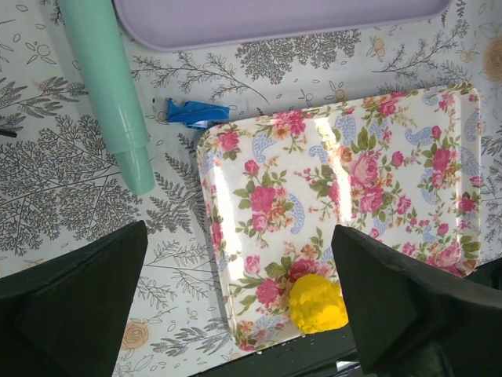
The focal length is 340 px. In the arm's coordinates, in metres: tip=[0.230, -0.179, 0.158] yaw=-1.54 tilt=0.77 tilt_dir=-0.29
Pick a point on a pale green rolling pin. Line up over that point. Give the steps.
Pale green rolling pin: at (90, 20)
Where the gripper would land: (189, 188)
Gap right in the picture ≈ -0.067 m
Gap up in the picture ≈ 0.120 m
Picture right, in the arm's axes = (cos(yaw), sin(yaw)) = (cos(-1.54), sin(-1.54)) = (0.031, -1.000)
Picture up, in the arm's axes = (-sin(yaw), cos(yaw)) = (1.000, 0.031)
Move = gap right × picture right + gap up × picture up = -0.067 × (0.031, -1.000) + 0.120 × (1.000, 0.031) = (0.118, 0.071) m
Target = tip + move = (0.230, -0.179) + (0.118, 0.071) = (0.348, -0.108) m
Length of the move = √(0.118² + 0.071²) = 0.138 m
Lined up to begin with (within 0.02 m)? 0.138 ≥ 0.02, so no
